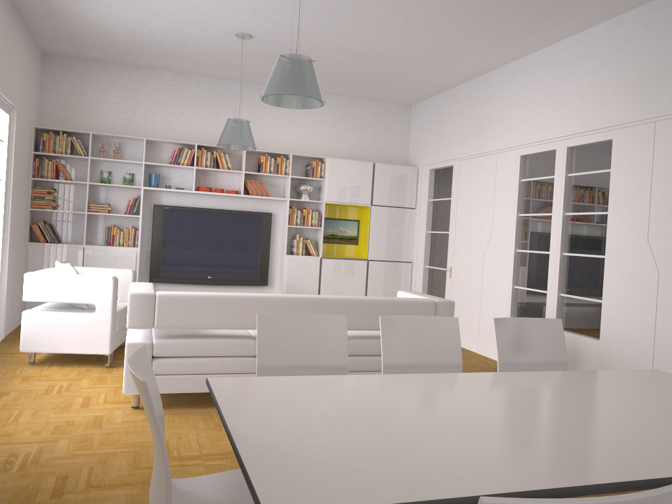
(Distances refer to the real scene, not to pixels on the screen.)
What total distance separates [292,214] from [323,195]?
0.55m

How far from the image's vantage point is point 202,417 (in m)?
4.11

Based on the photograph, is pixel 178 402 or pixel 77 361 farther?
pixel 77 361

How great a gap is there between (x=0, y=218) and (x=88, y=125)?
227cm

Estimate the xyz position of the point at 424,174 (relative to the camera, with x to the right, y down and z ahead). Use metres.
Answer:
(1.34, -0.98, 8.77)

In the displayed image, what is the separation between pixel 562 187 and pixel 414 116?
12.5ft

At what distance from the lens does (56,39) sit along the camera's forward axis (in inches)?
277

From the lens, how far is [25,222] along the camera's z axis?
23.6 ft

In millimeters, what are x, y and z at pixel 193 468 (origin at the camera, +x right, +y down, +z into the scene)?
(-794, 1270, 3236)

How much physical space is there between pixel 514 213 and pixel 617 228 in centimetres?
154

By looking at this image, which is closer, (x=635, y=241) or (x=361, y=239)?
(x=635, y=241)

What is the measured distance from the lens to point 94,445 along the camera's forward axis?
348cm

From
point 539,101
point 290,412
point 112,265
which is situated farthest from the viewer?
point 112,265

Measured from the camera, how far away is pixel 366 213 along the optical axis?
8924mm

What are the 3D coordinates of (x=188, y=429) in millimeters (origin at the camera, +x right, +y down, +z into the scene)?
(-979, 1255, 3848)

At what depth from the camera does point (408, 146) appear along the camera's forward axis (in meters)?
9.36

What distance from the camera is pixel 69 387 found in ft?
15.2

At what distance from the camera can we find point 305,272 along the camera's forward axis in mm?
8467

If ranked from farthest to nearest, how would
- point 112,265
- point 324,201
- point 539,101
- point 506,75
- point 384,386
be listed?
1. point 324,201
2. point 112,265
3. point 506,75
4. point 539,101
5. point 384,386

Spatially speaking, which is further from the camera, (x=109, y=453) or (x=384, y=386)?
(x=109, y=453)

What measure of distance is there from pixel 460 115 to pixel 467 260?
1990 mm

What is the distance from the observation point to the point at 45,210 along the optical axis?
7.38 metres

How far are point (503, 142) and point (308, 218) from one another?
302 centimetres
